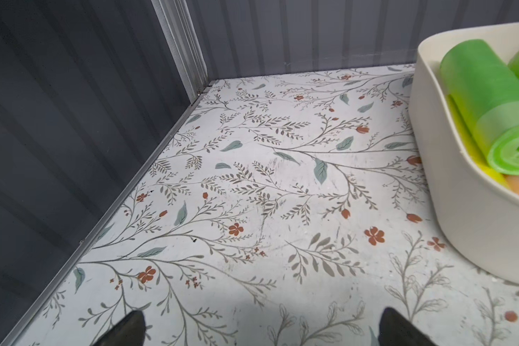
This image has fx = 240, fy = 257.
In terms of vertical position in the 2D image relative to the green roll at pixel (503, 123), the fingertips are further down.
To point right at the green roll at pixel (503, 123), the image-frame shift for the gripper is up.
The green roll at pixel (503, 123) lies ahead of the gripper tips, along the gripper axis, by 4.0 inches.
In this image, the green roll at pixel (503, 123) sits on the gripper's right.
